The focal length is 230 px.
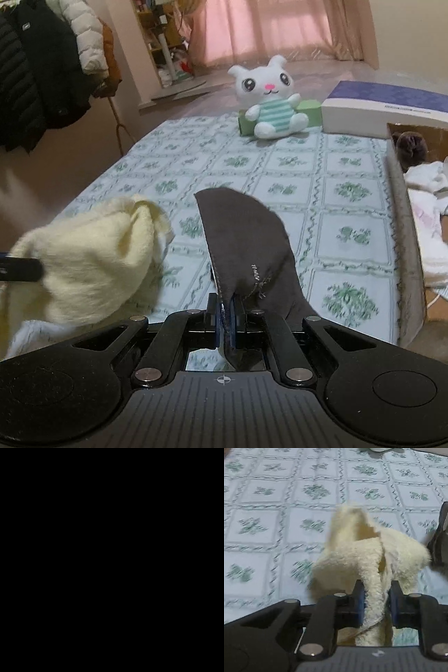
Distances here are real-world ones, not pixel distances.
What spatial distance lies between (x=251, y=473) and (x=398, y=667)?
1.539 ft

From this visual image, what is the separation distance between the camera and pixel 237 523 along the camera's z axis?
0.343 metres

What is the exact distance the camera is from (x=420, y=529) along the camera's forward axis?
0.350 m

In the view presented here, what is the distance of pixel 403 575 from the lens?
15.2cm

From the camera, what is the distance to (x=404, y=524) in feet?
1.168

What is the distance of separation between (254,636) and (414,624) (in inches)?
2.73

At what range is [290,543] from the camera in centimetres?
32.6

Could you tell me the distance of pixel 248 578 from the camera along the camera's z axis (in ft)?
0.947

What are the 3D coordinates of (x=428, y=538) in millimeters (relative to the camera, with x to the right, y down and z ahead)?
(148, -33, 339)

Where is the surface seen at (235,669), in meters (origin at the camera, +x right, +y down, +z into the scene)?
(-0.030, 0.032, 0.055)

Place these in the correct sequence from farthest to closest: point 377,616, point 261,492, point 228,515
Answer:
1. point 261,492
2. point 228,515
3. point 377,616

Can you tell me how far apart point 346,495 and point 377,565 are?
0.276 m

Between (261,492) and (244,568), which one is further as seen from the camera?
(261,492)

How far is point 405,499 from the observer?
398 mm

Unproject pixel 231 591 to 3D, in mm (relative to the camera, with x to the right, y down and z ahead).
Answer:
(-140, 45, 275)

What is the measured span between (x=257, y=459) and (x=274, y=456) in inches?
1.55

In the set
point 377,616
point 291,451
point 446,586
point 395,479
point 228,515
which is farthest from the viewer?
point 291,451

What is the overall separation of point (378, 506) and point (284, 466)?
0.224 meters

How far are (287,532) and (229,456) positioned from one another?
30.6 cm

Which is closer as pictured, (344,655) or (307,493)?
(344,655)

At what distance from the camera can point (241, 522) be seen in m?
0.345

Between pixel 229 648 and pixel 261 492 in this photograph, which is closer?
pixel 229 648

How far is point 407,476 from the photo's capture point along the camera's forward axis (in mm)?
449
